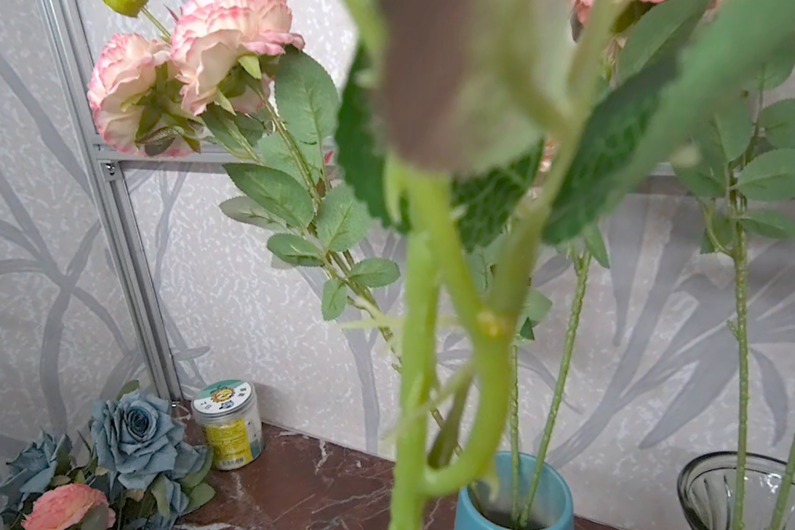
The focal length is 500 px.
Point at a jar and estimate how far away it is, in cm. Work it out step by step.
Pixel: (223, 410)
Opposite edges: (205, 430), (259, 418)
Size in the image = sqrt((259 - 205)**2 + (430 - 418)**2) = 55 px
True size ~ 7.0 cm
Depth = focal length * true size / size in the image = 500 * 7.0 / 55 = 63.6 cm
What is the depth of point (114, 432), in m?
0.532
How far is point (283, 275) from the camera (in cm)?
67.6
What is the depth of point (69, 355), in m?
0.725
